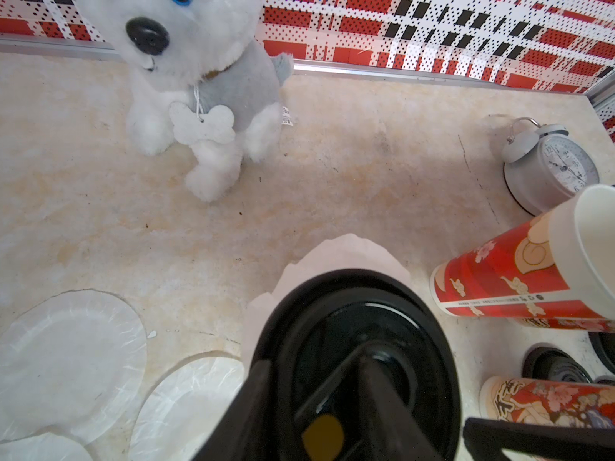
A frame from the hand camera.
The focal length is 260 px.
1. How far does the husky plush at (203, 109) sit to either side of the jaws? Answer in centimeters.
left 9.2 centimeters
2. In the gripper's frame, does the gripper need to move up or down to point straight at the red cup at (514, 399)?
down
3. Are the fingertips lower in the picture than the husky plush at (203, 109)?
yes
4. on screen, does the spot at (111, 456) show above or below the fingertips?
below
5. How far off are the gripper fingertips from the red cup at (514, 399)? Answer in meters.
about 0.267 meters
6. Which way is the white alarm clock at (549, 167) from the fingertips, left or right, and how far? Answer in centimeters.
right 32.9 centimeters
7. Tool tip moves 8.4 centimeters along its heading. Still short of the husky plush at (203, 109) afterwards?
yes
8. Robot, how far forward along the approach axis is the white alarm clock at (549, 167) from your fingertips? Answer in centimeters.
about 29.5 centimeters
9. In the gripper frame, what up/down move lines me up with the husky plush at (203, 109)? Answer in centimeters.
up 7.3 centimeters
